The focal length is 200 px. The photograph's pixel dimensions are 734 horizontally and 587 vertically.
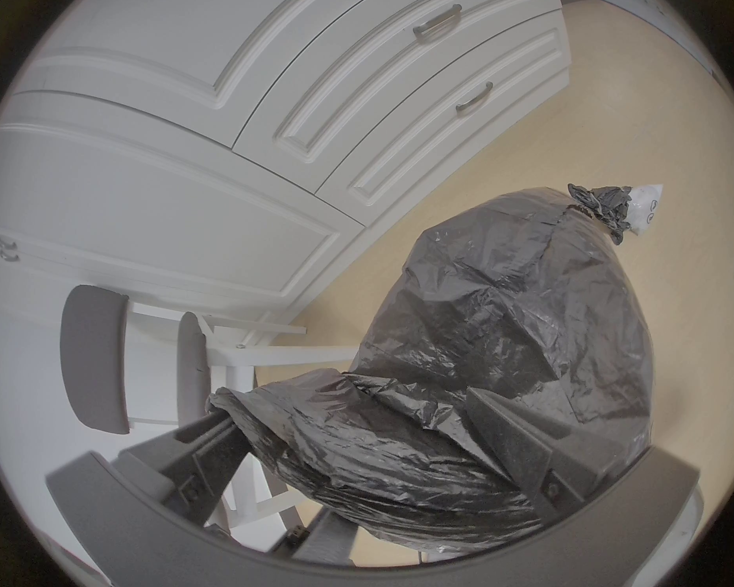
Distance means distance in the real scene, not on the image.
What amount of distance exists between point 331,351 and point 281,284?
1.058 feet

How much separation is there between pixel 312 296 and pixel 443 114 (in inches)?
26.43

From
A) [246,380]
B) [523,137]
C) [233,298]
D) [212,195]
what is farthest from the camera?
[233,298]

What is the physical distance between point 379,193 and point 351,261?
251 mm

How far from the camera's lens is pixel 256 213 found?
0.375 m

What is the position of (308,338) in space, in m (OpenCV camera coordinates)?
(-0.221, 0.173, 0.747)

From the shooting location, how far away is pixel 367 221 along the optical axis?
521 mm

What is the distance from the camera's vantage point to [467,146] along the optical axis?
40.9 centimetres

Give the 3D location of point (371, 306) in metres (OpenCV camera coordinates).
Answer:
(0.014, 0.038, 0.589)

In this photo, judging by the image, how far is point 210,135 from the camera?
0.708ft

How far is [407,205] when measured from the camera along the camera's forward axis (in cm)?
52.6

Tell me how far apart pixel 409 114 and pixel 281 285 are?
0.561m

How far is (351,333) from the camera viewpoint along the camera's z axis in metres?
0.617

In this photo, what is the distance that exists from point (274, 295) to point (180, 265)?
300 millimetres

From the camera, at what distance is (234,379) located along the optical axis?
243 millimetres

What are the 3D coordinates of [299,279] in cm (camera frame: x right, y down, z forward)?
(-21.0, -4.5, 61.2)

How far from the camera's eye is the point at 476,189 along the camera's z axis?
0.437 meters

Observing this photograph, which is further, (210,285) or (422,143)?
(210,285)

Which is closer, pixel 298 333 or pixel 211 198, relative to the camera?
pixel 211 198

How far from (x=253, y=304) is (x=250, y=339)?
255 millimetres

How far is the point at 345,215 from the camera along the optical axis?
47.8cm

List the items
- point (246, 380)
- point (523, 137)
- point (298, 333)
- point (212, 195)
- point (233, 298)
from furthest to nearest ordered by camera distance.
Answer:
point (298, 333) → point (233, 298) → point (523, 137) → point (212, 195) → point (246, 380)

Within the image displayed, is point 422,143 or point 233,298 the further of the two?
point 233,298
